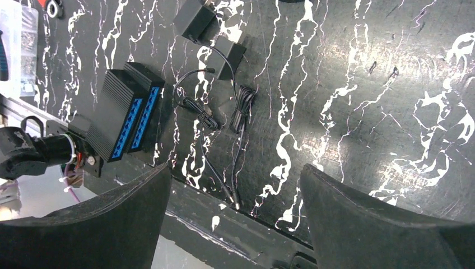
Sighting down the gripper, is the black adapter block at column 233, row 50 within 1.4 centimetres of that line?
No
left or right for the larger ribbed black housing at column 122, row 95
Left
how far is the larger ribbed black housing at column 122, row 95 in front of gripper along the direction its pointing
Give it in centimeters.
19.6 centimetres
